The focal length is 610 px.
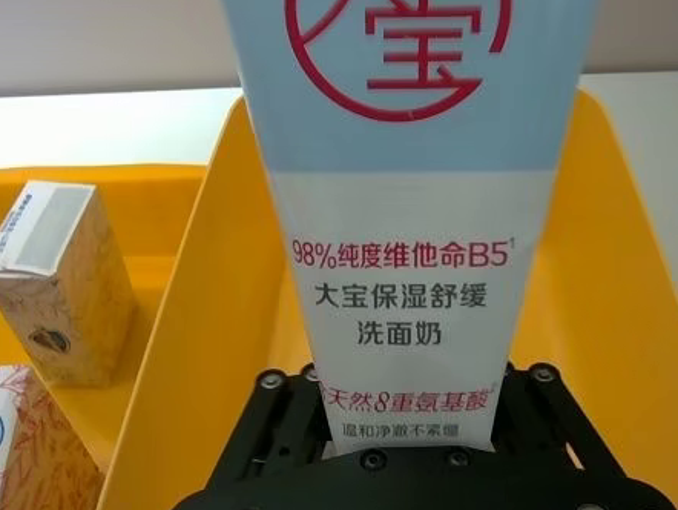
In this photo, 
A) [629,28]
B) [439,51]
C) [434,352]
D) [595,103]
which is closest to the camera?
[439,51]

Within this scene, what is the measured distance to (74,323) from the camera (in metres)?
0.31

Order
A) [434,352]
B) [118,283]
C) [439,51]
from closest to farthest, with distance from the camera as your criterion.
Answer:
[439,51] < [434,352] < [118,283]

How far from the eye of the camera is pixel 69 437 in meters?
0.27

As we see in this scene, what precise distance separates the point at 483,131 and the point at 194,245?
211mm

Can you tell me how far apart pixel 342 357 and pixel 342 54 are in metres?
0.06

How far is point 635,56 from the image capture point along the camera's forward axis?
505 mm

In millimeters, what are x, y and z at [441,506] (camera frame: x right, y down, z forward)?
(19, 46, 110)

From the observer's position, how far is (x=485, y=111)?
0.08 meters

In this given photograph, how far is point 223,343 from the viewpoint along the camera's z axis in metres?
0.30

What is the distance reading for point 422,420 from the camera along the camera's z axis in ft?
0.40

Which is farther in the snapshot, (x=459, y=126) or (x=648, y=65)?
(x=648, y=65)

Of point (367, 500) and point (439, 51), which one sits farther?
point (367, 500)

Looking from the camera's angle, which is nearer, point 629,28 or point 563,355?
point 563,355

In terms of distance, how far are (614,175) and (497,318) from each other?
9.34 inches

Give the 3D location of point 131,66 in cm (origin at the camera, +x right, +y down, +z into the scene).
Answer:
(-18.1, -16.4, 53.7)

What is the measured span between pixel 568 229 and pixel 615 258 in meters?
0.06

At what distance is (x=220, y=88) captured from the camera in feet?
1.81

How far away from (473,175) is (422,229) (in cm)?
1.2

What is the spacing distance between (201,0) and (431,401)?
1.503 ft

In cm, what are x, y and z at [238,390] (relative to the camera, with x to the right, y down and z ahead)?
(-5.1, 6.9, 31.0)

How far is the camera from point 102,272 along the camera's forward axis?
330 mm

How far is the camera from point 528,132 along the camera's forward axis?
0.265 ft
